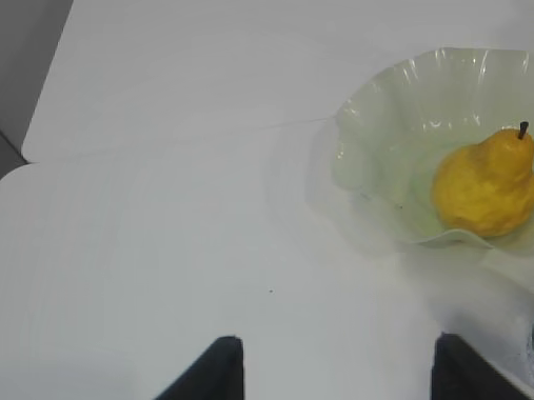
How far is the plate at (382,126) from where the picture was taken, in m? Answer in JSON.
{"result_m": 0.450}
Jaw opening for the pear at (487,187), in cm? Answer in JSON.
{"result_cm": 7.0}
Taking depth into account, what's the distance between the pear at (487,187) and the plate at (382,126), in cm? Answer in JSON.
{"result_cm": 13.1}
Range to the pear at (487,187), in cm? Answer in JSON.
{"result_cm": 35.2}
